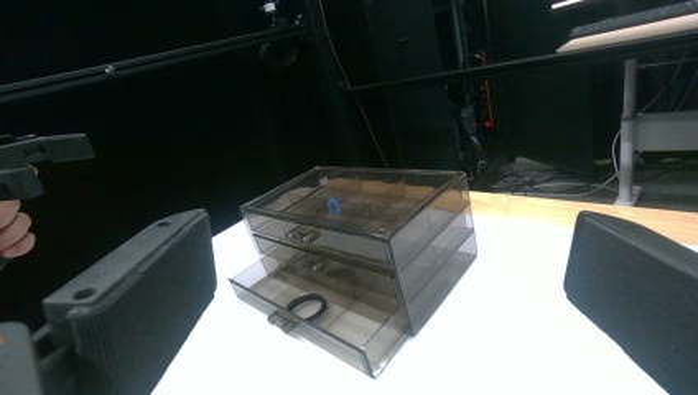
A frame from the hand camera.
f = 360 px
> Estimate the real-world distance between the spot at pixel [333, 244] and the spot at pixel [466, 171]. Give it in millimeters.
Roughly 1747 millimeters in a straight line.
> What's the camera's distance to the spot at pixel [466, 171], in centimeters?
That's 195.1 centimeters.
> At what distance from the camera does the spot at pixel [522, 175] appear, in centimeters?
The spot at pixel [522, 175] sits about 202.2 centimeters away.
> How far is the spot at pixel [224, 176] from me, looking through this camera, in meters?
1.283 meters or so.
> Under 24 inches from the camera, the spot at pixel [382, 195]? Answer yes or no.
yes
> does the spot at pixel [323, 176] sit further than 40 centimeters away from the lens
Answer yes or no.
yes
